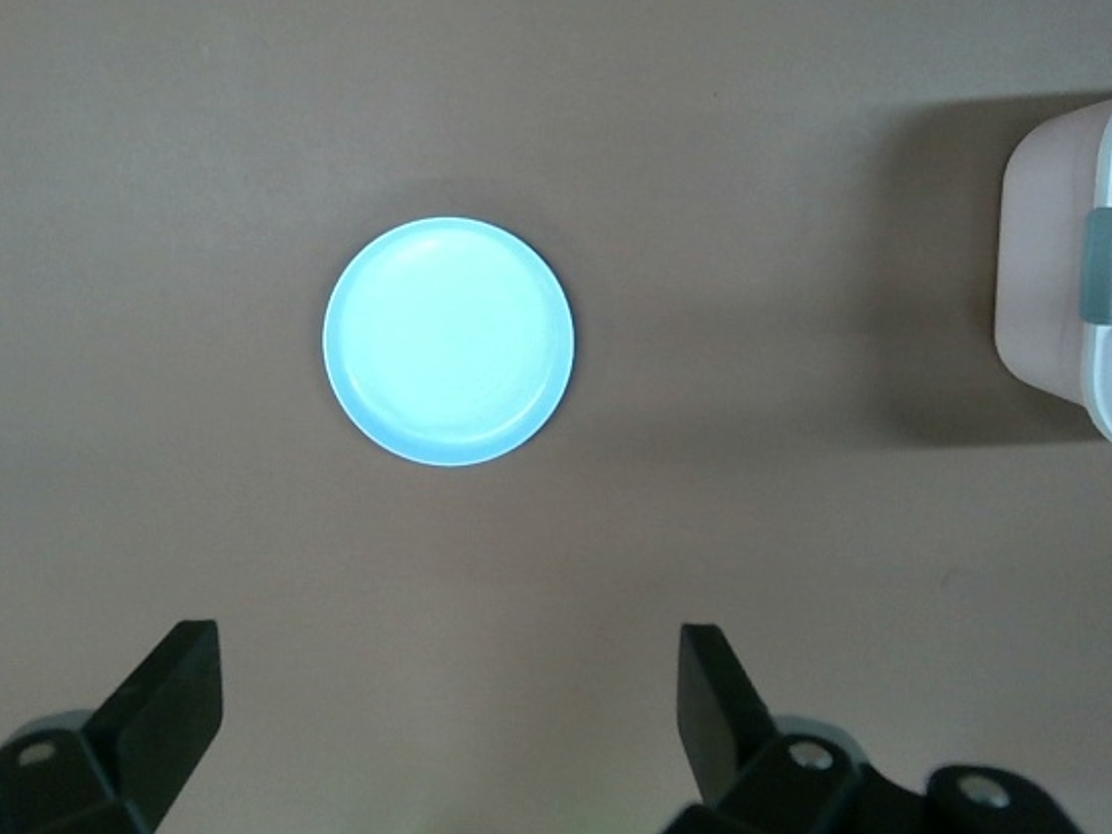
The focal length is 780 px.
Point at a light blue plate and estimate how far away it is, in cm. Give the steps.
Pixel: (448, 319)
Opposite edges: (323, 341), (573, 341)
Apparent size = 573 − 323 = 250 px
Real size ≈ 18.6 cm
Distance = focal length × real size / apparent size = 780 × 18.6 / 250 = 58.0 cm
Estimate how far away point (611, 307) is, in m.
0.590
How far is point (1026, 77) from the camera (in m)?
0.554
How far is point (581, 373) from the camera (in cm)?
59.9
